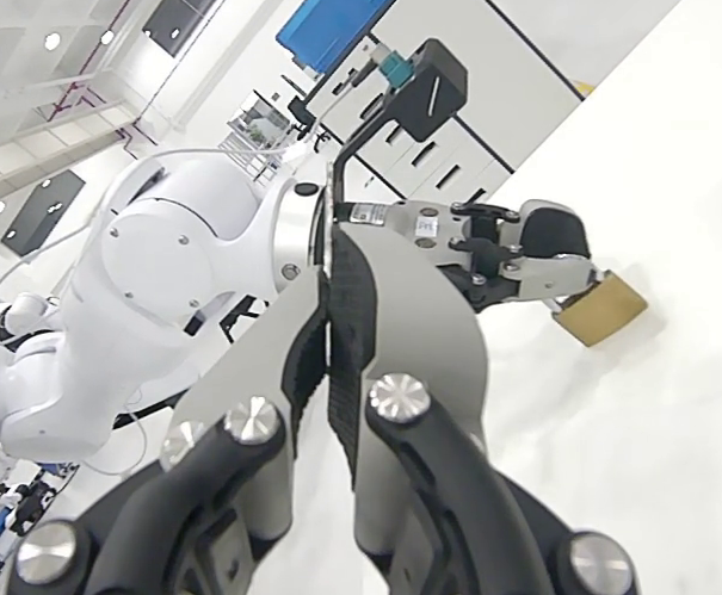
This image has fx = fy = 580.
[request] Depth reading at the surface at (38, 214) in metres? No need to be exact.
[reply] Depth: 5.6 metres.
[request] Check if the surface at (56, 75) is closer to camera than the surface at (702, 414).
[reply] no
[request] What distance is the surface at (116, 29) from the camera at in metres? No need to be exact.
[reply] That's 5.7 metres.
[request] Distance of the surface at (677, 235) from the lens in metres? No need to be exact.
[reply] The camera is 0.4 metres from the surface at (677, 235).
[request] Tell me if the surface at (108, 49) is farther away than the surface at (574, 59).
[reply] yes
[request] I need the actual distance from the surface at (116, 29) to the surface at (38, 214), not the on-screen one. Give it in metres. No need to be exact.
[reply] Roughly 2.2 metres.
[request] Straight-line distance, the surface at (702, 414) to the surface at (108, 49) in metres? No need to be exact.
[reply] They're about 6.8 metres apart.
